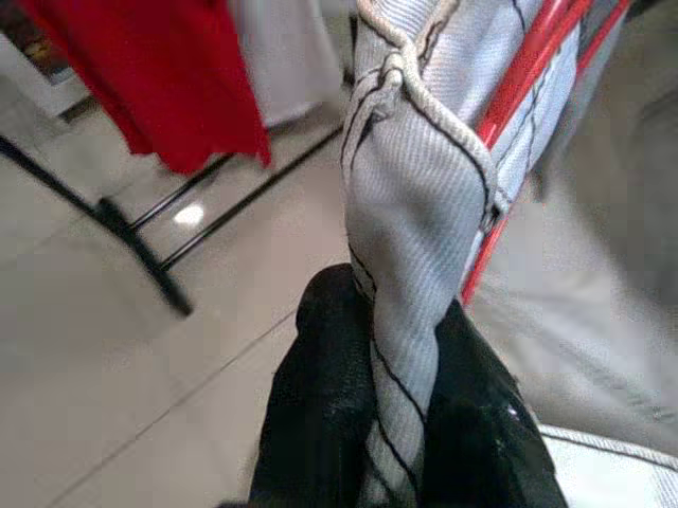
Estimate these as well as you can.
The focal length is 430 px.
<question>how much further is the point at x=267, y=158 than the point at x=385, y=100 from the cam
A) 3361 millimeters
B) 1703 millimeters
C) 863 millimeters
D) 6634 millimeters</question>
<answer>C</answer>
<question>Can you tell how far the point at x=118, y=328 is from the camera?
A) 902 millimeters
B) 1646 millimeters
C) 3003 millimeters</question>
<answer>A</answer>
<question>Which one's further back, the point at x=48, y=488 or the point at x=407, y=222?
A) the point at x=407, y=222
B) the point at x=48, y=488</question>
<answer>B</answer>
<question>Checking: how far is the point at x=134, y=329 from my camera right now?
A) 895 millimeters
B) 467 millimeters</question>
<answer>A</answer>
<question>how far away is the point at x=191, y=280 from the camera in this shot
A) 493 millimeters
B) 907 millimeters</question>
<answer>B</answer>
